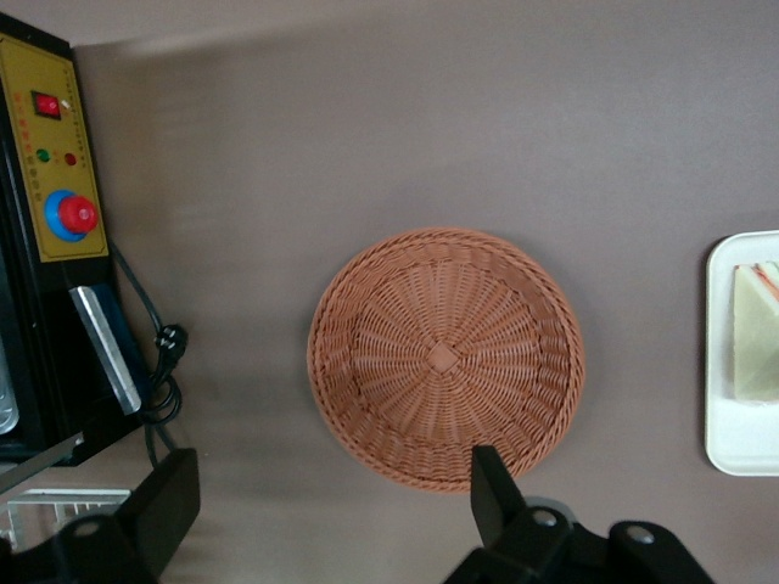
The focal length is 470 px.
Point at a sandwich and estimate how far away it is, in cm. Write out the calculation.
Location: (757, 353)
Edges: (755, 264), (755, 400)
Size in the image = 400 − 264 = 136 px
Real size ≈ 14.6 cm
Distance from the camera = focal length × real size ÷ size in the image = 470 × 14.6 ÷ 136 = 50.5 cm
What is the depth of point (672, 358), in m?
0.513
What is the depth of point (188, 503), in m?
0.138
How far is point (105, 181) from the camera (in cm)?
59.1
